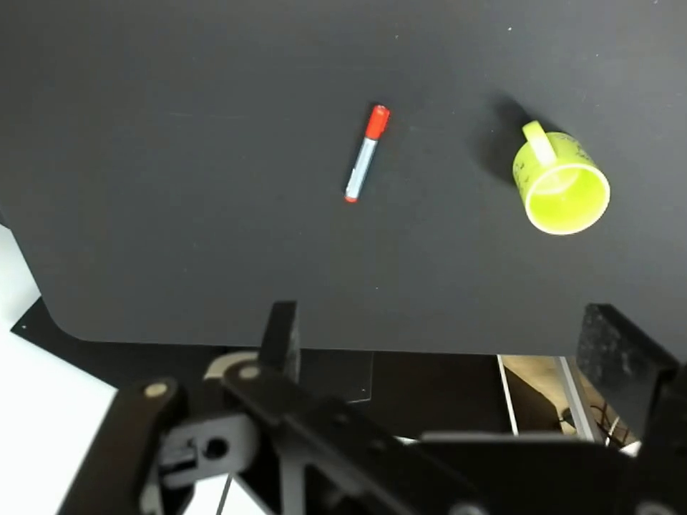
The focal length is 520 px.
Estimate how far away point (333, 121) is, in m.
0.65
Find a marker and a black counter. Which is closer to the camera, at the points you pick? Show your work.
Marker: at (367, 153), depth: about 65.4 cm
Black counter: at (169, 229), depth: about 76.7 cm
Comparison: 65.4 < 76.7
Closer: marker
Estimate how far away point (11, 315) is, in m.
1.14
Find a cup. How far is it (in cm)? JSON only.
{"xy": [559, 185], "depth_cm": 62.1}
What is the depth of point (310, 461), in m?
0.09
